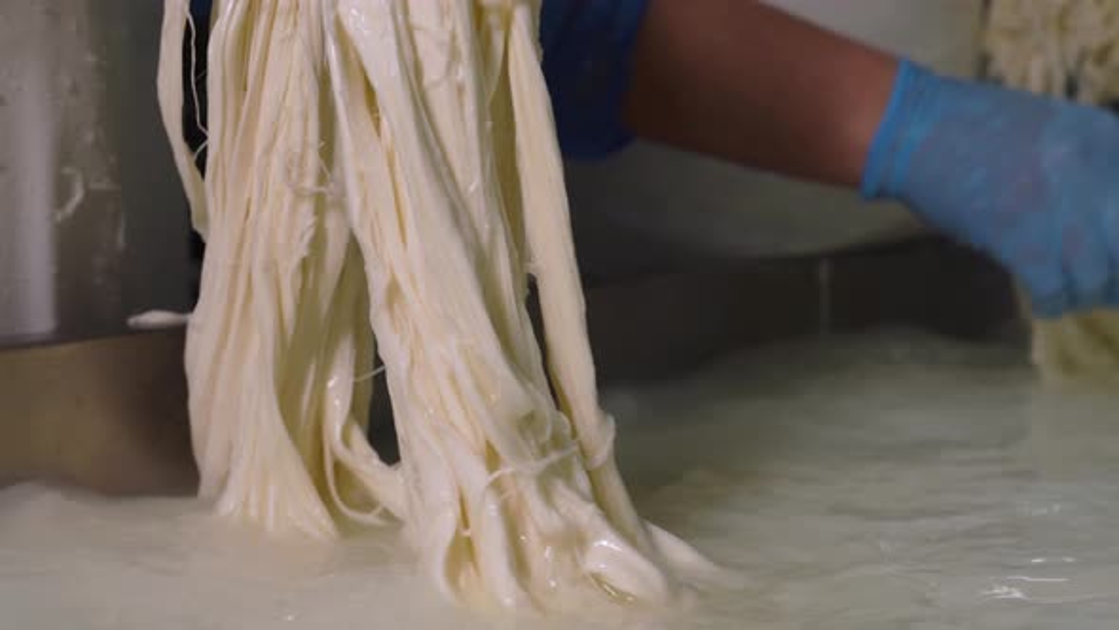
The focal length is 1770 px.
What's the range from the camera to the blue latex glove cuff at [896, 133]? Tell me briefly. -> The blue latex glove cuff at [896, 133] is at a depth of 0.90 meters.
